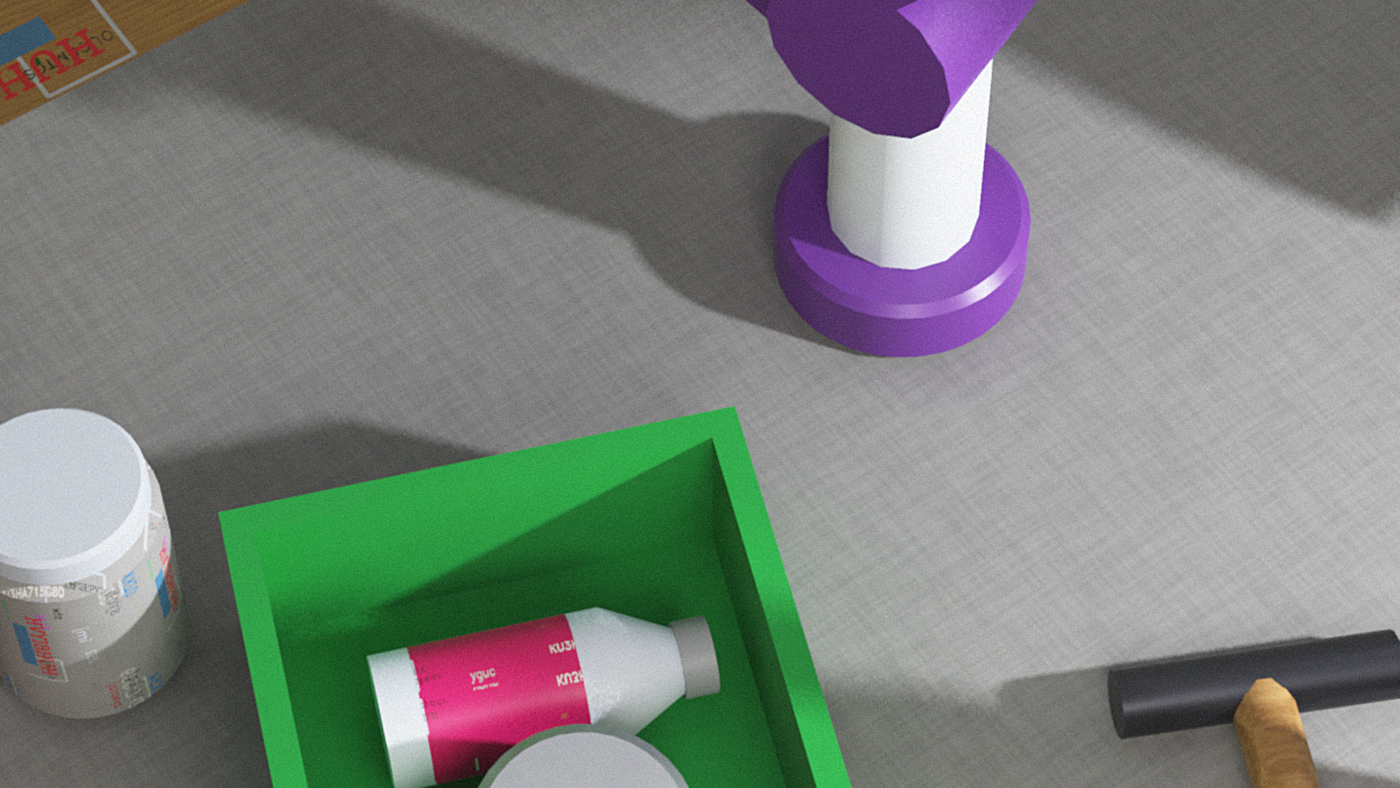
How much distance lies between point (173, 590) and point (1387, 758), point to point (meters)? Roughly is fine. 0.5 meters
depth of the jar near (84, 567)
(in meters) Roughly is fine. 1.3 meters
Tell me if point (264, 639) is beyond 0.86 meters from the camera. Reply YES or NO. YES
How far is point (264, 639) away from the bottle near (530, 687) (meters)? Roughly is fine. 0.1 meters
